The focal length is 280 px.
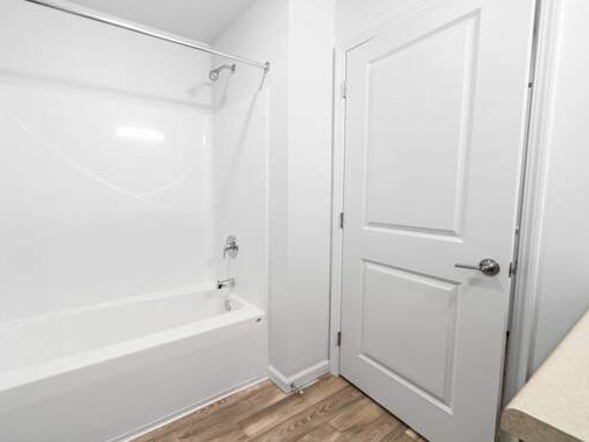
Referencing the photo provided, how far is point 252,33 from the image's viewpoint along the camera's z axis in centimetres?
179

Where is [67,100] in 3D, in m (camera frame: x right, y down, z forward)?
(-1.48, -0.78, 1.66)

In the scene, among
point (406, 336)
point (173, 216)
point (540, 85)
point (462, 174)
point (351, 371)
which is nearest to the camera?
point (540, 85)

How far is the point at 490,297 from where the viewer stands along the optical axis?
120 cm

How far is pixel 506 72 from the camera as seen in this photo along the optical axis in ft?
3.66

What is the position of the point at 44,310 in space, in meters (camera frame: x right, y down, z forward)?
(-1.62, 0.58, 1.67)

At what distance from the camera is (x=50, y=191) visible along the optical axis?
164 cm

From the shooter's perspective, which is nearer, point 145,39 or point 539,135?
point 539,135

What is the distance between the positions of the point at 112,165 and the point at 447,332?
220cm

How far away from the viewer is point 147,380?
4.49 ft

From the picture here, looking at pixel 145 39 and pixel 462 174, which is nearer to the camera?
pixel 462 174

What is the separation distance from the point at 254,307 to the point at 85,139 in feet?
5.26

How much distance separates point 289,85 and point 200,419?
73.9 inches

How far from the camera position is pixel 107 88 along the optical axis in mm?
1810

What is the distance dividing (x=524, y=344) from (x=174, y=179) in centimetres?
219

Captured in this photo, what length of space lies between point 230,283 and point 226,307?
176 millimetres

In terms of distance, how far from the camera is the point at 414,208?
140 centimetres

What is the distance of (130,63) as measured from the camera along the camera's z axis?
1886mm

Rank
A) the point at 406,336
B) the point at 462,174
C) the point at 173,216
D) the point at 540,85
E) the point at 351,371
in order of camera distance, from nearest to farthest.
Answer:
the point at 540,85
the point at 462,174
the point at 406,336
the point at 351,371
the point at 173,216

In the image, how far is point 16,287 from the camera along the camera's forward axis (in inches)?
61.5

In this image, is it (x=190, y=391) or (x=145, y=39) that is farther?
(x=145, y=39)

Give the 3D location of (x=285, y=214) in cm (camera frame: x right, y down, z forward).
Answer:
(-7, -4, 163)

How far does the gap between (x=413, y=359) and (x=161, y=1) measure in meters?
2.52
